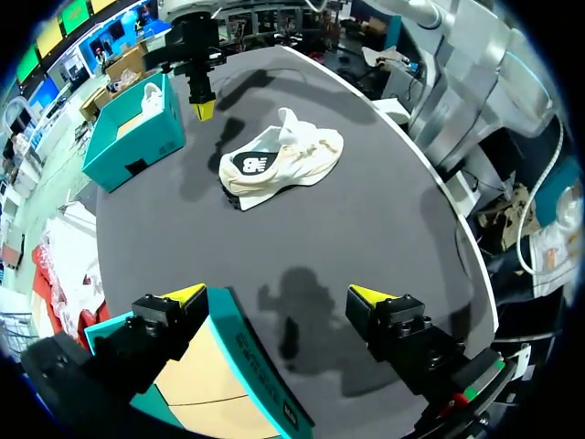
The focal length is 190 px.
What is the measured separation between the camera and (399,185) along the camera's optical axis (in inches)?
16.72

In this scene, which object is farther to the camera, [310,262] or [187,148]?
[187,148]

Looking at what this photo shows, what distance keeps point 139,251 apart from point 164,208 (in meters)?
0.124

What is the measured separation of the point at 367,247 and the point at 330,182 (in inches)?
6.51

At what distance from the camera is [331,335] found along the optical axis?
0.306 metres

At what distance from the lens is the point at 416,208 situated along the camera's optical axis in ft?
1.316

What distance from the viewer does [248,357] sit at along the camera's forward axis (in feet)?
0.734

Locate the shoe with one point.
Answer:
(279, 164)

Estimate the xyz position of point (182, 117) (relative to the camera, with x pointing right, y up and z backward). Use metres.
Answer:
(-0.341, 0.335, -0.518)

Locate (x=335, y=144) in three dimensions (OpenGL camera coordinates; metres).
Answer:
(0.109, 0.160, -0.389)

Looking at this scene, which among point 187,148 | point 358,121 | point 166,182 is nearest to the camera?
point 166,182

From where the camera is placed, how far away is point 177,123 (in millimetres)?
465

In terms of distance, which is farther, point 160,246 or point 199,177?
point 199,177

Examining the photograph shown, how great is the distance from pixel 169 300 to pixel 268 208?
13.04 inches

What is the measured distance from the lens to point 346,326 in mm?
311

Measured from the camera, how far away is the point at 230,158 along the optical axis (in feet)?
1.046

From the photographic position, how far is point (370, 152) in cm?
46.1

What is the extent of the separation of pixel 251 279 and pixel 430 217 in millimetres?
456
